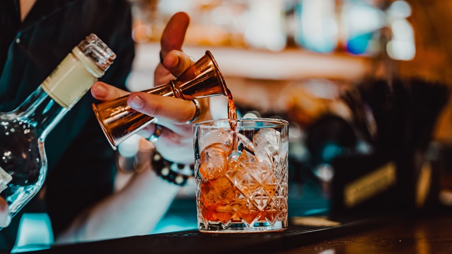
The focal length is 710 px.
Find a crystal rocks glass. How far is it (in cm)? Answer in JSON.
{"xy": [241, 175], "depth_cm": 57.1}
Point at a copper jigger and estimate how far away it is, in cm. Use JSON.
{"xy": [178, 87], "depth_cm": 60.4}
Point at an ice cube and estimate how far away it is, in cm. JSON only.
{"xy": [268, 147], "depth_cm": 58.2}
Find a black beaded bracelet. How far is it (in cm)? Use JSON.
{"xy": [172, 170], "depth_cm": 79.3}
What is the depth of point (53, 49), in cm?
78.3
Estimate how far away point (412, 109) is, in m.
0.90
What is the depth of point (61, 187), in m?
0.89
